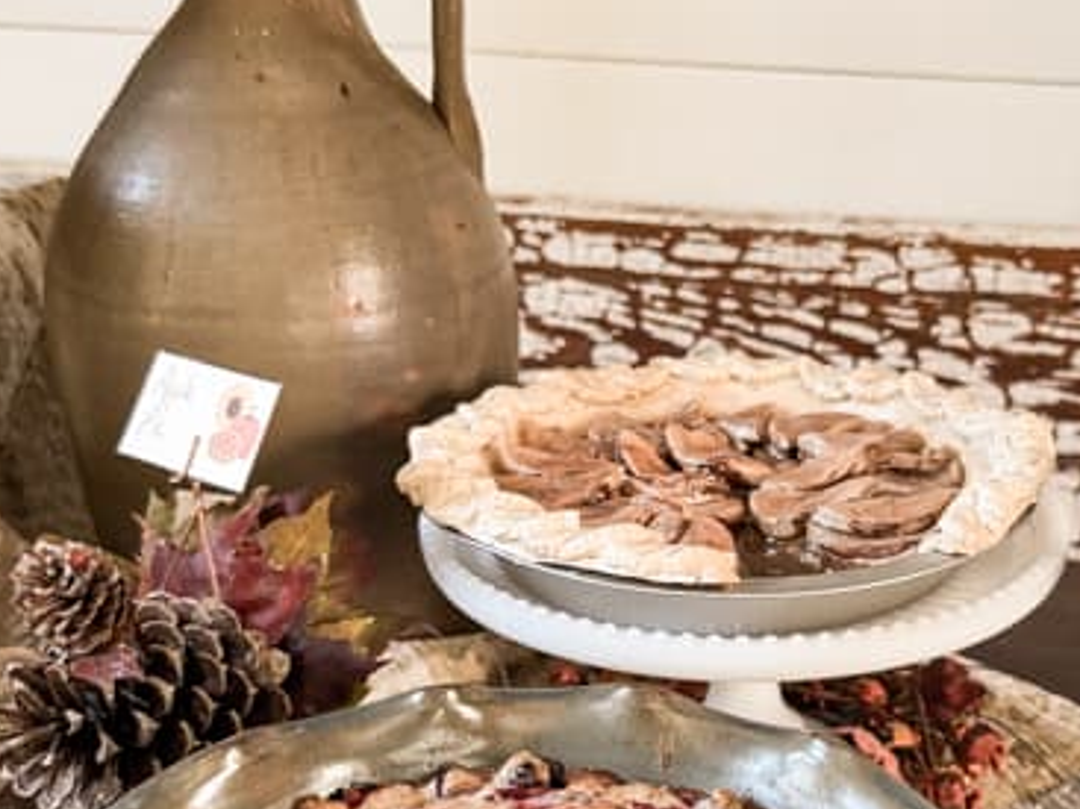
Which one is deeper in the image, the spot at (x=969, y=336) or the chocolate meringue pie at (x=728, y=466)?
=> the spot at (x=969, y=336)
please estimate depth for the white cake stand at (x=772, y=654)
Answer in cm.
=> 82.0 centimeters
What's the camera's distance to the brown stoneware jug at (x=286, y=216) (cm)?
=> 93.7 centimeters
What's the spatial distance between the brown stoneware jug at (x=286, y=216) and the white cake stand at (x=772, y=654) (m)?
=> 0.279 meters
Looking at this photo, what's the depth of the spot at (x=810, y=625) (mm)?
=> 834 millimeters
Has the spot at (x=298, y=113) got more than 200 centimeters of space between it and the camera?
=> no
